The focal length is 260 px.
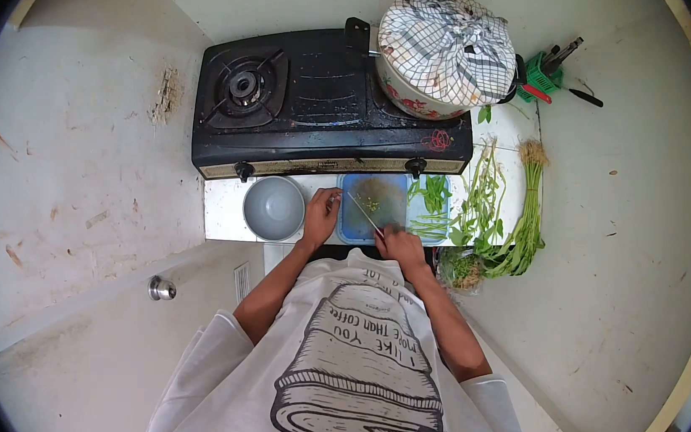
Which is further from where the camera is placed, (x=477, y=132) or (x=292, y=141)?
(x=477, y=132)

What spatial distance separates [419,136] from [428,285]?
0.33m

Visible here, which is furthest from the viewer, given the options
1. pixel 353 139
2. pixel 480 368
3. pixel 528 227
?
pixel 528 227

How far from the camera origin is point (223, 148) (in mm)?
563

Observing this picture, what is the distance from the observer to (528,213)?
0.66 m

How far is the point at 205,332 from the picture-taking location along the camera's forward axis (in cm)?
28.9

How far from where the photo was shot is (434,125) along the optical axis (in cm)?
55.5

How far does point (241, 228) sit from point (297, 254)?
263mm

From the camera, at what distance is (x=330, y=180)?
673mm

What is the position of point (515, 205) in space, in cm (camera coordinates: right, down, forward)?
(53.4, -3.4, 68.9)

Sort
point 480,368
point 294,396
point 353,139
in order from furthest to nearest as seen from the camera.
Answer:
point 353,139
point 480,368
point 294,396

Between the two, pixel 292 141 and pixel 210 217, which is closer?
pixel 292 141

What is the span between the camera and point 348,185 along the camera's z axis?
2.175 ft

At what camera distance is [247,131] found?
557mm

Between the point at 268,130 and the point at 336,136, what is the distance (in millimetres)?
159

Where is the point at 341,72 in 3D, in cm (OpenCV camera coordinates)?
(-1.0, -33.6, 54.2)

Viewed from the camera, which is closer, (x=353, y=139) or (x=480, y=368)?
(x=480, y=368)

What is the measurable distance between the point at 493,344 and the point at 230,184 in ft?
3.88

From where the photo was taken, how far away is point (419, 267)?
52.2cm

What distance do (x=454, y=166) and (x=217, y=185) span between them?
66.4 cm

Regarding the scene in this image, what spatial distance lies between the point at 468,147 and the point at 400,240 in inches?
11.05

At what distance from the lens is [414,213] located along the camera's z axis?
2.258 ft

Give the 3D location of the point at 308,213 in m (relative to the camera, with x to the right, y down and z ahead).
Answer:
(-0.084, -0.007, 0.592)
